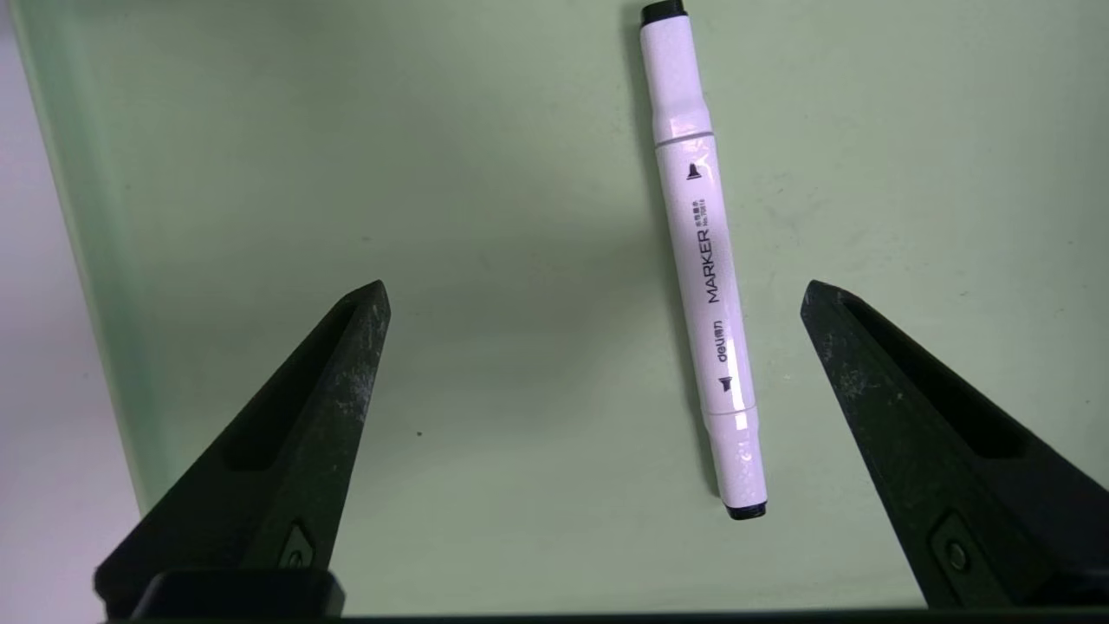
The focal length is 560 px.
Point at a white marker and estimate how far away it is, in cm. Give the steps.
Pixel: (706, 261)
Endpoints: (675, 264), (732, 255)
Apparent size = sqrt((732 - 675)^2 + (264 - 255)^2) = 58 px
Real size: about 1.6 cm
Distance = focal length * real size / apparent size = 560 * 1.6 / 58 = 15.4 cm
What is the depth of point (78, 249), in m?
0.18
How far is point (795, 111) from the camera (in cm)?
16.7
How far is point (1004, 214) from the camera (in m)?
0.17
